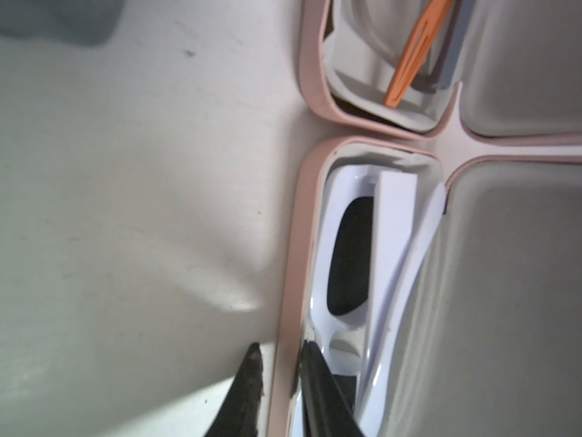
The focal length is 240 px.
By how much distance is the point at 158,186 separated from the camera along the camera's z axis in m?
0.07

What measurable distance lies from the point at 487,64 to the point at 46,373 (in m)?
0.17

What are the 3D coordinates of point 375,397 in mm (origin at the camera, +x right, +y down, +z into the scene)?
(35, 70, 103)

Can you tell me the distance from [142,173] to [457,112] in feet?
0.40

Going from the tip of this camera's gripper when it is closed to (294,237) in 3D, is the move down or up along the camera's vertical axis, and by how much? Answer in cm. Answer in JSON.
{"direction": "up", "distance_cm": 4.3}

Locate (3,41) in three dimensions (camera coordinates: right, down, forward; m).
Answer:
(-0.058, -0.034, 0.048)

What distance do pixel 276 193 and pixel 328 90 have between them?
0.115 feet

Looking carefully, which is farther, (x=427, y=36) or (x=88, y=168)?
(x=427, y=36)

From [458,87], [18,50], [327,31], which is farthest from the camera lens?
[458,87]

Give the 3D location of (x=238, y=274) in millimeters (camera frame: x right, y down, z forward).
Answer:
(-19, 19, 87)

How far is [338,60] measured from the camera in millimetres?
82

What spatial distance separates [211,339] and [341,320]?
0.06 m

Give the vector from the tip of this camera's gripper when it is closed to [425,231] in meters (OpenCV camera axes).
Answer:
(0.054, -0.045, 0.000)

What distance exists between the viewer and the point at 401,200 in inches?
3.62

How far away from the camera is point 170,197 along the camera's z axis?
7.0 cm

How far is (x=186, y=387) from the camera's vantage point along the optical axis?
0.284 feet

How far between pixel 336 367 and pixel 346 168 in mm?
81

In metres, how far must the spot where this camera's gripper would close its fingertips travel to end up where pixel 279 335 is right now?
0.007

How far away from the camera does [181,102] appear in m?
0.07

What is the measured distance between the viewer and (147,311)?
0.07m

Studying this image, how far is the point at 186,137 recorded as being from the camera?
0.07 meters

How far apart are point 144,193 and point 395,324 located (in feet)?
0.32

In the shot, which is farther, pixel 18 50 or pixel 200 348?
pixel 200 348

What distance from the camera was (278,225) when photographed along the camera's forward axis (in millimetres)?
91

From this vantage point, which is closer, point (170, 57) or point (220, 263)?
point (170, 57)

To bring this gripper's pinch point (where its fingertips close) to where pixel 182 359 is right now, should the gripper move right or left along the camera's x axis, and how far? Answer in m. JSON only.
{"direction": "left", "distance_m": 0.036}

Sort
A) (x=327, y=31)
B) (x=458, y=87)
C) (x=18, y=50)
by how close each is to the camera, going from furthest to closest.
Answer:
(x=458, y=87) > (x=327, y=31) > (x=18, y=50)
